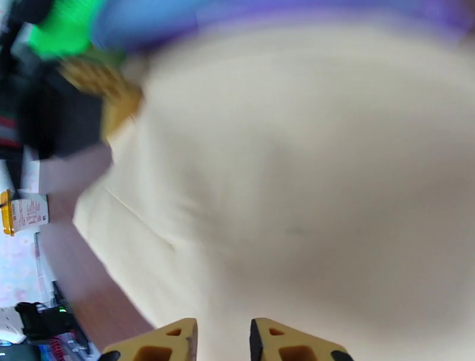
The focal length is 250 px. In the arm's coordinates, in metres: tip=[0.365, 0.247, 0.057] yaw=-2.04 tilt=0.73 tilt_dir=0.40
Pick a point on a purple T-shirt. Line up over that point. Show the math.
Purple T-shirt: pixel (356, 8)
Spot straight below the gripper: (279, 287)
Error right in the image ≈ 0.053 m
Error up in the image ≈ 0.145 m
Image right, in the arm's axes = (cos(yaw), sin(yaw)) = (cos(-2.04), sin(-2.04)) = (-0.452, -0.892)
Image up, in the arm's axes = (-sin(yaw), cos(yaw)) = (0.892, -0.452)
Move = error right · image right + error up · image up = 0.053 · (-0.452, -0.892) + 0.145 · (0.892, -0.452) = (0.105, -0.113) m
Target = tip + move = (0.365, 0.247) + (0.105, -0.113) = (0.470, 0.134) m
Length of the move = √(0.105² + (-0.113)²) = 0.154 m
Lined up already (within 0.02 m)? 0.154 ≥ 0.02, so no
